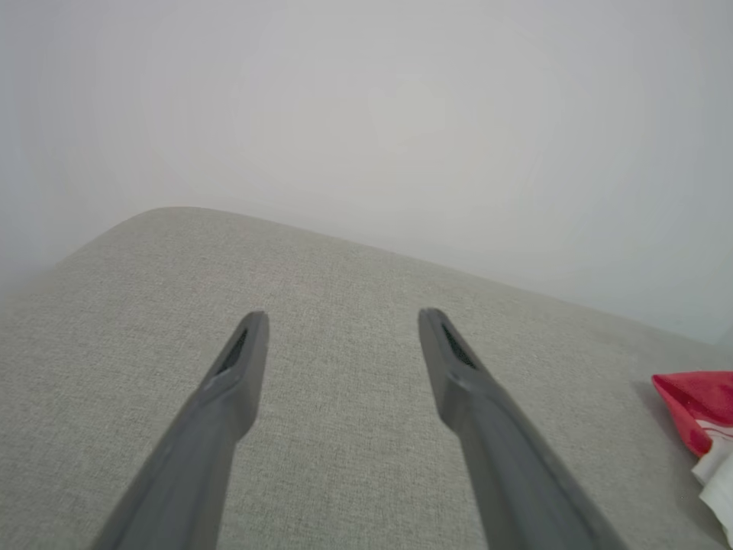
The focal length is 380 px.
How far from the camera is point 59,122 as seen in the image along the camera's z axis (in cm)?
55.4

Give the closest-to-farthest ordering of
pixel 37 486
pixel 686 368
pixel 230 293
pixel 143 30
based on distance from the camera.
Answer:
pixel 37 486, pixel 230 293, pixel 686 368, pixel 143 30

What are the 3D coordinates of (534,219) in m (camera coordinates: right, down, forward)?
(0.273, -0.091, 0.628)

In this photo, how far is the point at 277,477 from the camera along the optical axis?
21.1 centimetres

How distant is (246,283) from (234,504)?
196mm

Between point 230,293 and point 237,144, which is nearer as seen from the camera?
point 230,293

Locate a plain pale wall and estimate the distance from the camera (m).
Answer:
(347, 98), 0.530 m

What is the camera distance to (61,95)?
1.743 feet

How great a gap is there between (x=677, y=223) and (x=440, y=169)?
1.351 feet

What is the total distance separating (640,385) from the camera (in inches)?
13.53

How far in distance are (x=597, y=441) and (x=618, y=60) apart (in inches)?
19.57

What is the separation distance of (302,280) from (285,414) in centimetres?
15.5

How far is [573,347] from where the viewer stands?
371mm

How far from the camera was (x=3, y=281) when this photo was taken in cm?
63.3

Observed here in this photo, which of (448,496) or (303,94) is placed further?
(303,94)

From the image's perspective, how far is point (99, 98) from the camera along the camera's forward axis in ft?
1.748

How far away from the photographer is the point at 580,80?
1.695ft

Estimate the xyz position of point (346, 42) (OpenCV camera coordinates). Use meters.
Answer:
(-0.028, -0.313, 0.490)
